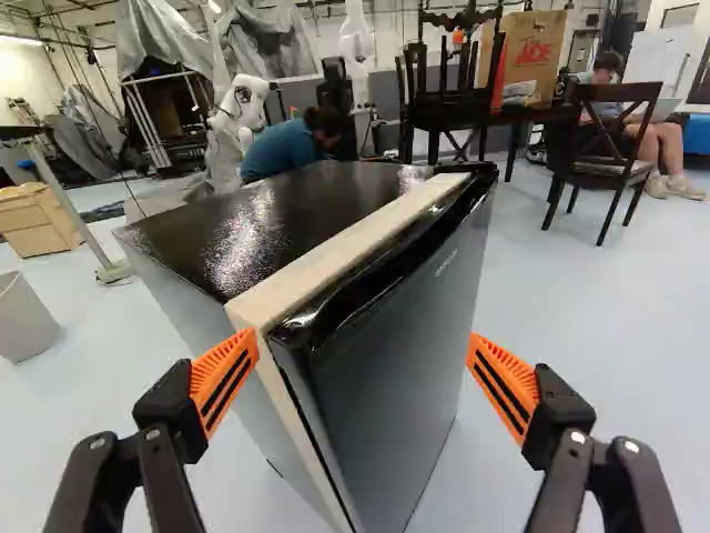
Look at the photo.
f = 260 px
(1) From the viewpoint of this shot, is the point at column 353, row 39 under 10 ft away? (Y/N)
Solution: Y
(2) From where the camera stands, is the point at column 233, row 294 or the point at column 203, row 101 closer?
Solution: the point at column 233, row 294
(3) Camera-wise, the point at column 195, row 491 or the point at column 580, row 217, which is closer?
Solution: the point at column 195, row 491
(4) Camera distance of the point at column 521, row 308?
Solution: 4.2 ft
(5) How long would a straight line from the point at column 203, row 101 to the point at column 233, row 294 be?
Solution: 17.3 ft
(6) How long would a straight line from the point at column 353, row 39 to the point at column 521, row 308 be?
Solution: 5.8 ft
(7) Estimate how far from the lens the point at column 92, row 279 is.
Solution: 6.2 ft
